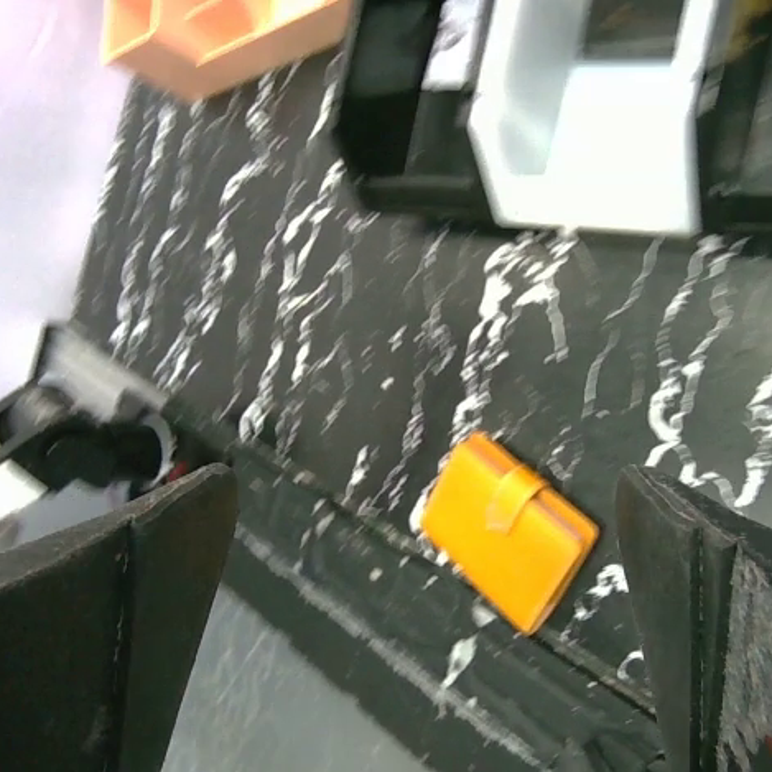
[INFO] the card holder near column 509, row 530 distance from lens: 0.383 m
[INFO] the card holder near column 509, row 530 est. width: 0.104 m
